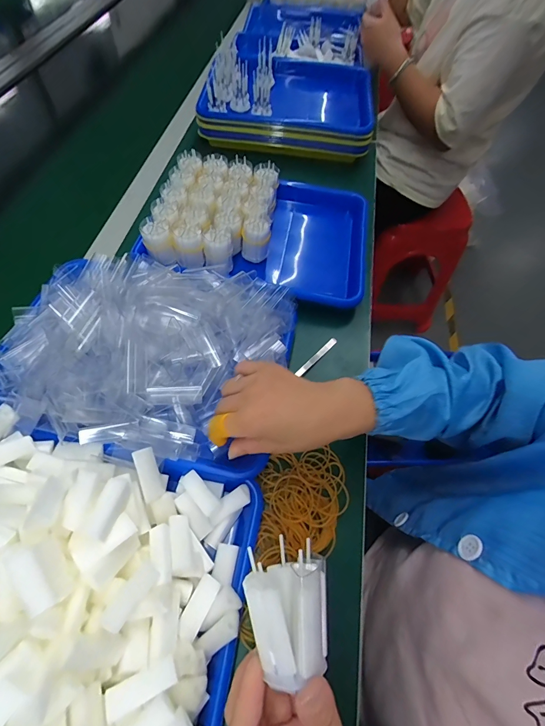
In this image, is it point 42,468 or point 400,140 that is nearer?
point 42,468

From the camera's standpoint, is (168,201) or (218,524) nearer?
(218,524)

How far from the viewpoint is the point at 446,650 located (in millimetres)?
249

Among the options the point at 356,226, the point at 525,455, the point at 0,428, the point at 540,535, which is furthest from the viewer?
the point at 356,226

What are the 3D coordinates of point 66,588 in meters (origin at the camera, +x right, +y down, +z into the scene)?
(-0.152, 0.167, 0.252)

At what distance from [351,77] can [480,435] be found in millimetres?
819

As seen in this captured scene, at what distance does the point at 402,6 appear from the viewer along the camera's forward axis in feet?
3.55

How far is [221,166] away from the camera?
0.56 m

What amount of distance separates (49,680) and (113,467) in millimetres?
151

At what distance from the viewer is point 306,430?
0.959ft

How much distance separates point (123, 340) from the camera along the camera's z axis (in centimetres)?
37.9

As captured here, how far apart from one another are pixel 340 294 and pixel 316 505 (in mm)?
317

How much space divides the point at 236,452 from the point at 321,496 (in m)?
0.10

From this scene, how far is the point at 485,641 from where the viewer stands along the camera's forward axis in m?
0.23

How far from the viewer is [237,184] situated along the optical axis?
0.53 metres

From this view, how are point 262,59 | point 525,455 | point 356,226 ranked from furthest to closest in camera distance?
1. point 262,59
2. point 356,226
3. point 525,455

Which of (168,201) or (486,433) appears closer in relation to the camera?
(486,433)

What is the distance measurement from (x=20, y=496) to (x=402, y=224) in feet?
3.81

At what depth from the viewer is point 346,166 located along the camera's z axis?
719 mm

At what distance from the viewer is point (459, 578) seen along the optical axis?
0.864 ft

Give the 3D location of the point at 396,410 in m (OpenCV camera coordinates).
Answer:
(0.111, 0.043, 0.306)

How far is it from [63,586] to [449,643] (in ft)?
0.94

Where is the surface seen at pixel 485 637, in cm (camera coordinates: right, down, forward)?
(14.3, 18.5, 23.0)
